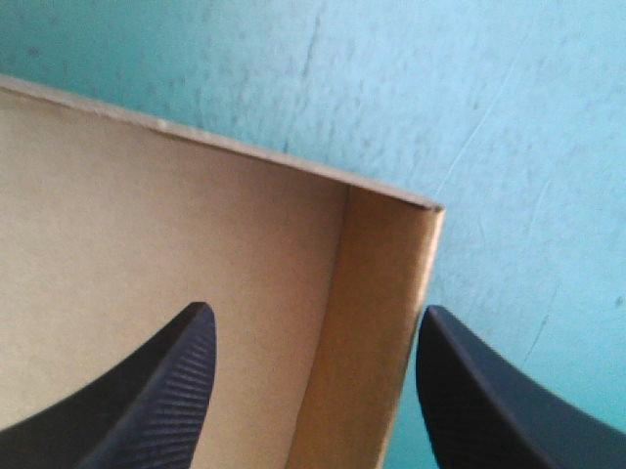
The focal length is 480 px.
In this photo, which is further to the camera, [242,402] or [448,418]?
[242,402]

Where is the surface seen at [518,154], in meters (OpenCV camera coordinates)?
(0.096, -0.026, 0.225)

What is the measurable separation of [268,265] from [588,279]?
0.153 meters

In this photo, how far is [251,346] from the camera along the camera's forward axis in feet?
0.756

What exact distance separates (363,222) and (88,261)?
0.127m

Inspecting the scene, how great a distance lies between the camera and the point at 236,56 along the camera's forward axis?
0.707ft

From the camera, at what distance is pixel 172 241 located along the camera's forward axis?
0.224m

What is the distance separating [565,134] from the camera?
0.737 feet

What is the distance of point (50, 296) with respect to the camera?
22.3cm

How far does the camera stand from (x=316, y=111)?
0.220 metres

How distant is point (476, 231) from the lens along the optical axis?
0.753 ft

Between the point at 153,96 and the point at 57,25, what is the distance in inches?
1.94

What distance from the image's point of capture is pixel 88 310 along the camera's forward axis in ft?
0.737

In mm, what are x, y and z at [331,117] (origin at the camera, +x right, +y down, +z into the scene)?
(9, -43, 221)
